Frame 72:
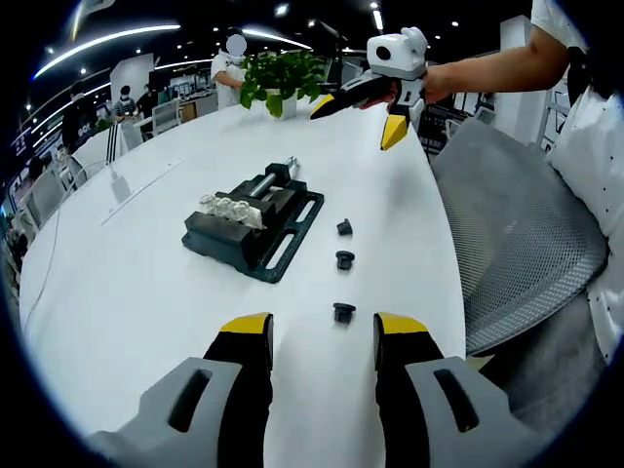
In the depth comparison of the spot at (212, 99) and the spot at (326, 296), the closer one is the spot at (326, 296).
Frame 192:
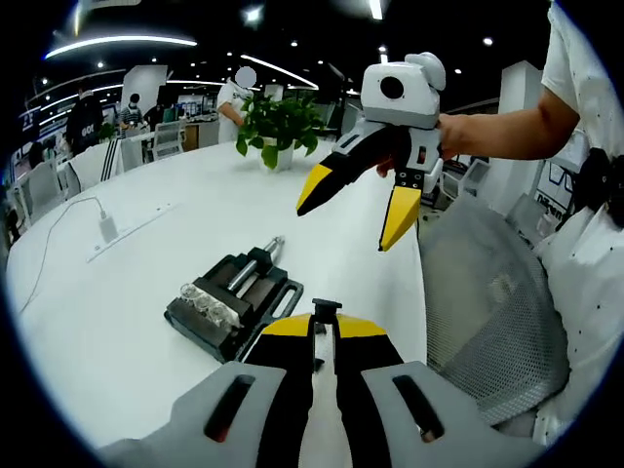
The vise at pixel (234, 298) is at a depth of twenty centimetres.
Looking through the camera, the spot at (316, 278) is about thirty-one centimetres away.
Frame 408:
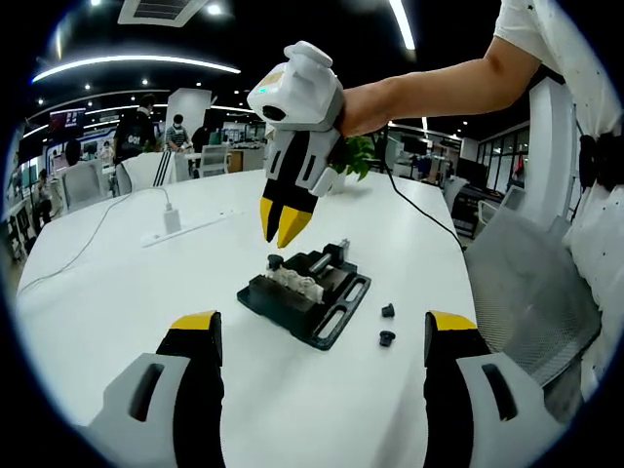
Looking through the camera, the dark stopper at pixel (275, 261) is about twenty-three centimetres away.
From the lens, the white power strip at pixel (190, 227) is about forty-two centimetres away.
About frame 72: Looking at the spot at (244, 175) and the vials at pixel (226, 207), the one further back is the spot at (244, 175).
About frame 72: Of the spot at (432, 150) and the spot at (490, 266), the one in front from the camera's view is the spot at (490, 266).
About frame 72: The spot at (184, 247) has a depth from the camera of twenty-one centimetres.
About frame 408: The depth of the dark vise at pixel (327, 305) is twenty-three centimetres.
